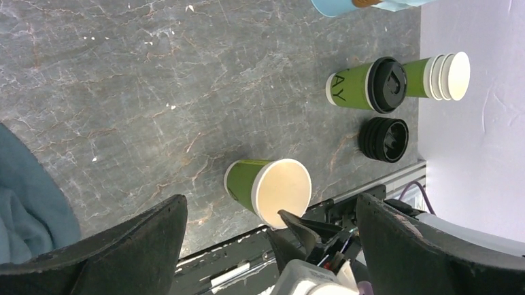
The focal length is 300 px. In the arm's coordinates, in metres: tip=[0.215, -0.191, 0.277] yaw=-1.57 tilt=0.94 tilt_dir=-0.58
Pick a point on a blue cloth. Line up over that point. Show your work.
Blue cloth: at (30, 224)
Going straight down, the gripper lands at: (140, 155)
Offset right in the picture ≈ -0.109 m
Offset up in the picture ≈ -0.054 m
Picture right, in the arm's axes = (cos(yaw), sin(yaw)) = (cos(-1.57), sin(-1.57)) = (0.001, -1.000)
Picture up, in the arm's axes = (-sin(yaw), cos(yaw)) = (1.000, 0.001)
Move = offset right * picture right + offset up * picture up = -0.109 * (0.001, -1.000) + (-0.054) * (1.000, 0.001) = (-0.054, 0.109) m
Target = tip + move = (0.215, -0.191) + (-0.054, 0.109) = (0.161, -0.082) m
Distance to move = sqrt((-0.054)^2 + 0.109^2) = 0.122 m
Lined up before the move (within 0.02 m)? 0.122 >= 0.02, so no
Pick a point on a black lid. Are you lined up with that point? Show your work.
Black lid: at (388, 79)
Going straight down, the gripper lands at: (140, 155)
Offset right in the picture ≈ 0.336 m
Offset up in the picture ≈ 0.105 m
Picture right, in the arm's axes = (cos(yaw), sin(yaw)) = (cos(-1.57), sin(-1.57)) = (0.001, -1.000)
Picture up, in the arm's axes = (-sin(yaw), cos(yaw)) = (1.000, 0.001)
Move = offset right * picture right + offset up * picture up = 0.336 * (0.001, -1.000) + 0.105 * (1.000, 0.001) = (0.105, -0.336) m
Target = tip + move = (0.215, -0.191) + (0.105, -0.336) = (0.320, -0.527) m
Distance to move = sqrt(0.105^2 + (-0.336)^2) = 0.352 m
Lined up (within 0.02 m)? 0.352 >= 0.02, so no
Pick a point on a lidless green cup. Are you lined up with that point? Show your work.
Lidless green cup: at (268, 185)
Going straight down, the gripper lands at: (140, 155)
Offset right in the picture ≈ 0.120 m
Offset up in the picture ≈ -0.036 m
Picture right, in the arm's axes = (cos(yaw), sin(yaw)) = (cos(-1.57), sin(-1.57)) = (0.001, -1.000)
Picture up, in the arm's axes = (-sin(yaw), cos(yaw)) = (1.000, 0.001)
Move = offset right * picture right + offset up * picture up = 0.120 * (0.001, -1.000) + (-0.036) * (1.000, 0.001) = (-0.036, -0.120) m
Target = tip + move = (0.215, -0.191) + (-0.036, -0.120) = (0.179, -0.311) m
Distance to move = sqrt((-0.036)^2 + (-0.120)^2) = 0.125 m
Lined up (within 0.02 m)? 0.125 >= 0.02, so no
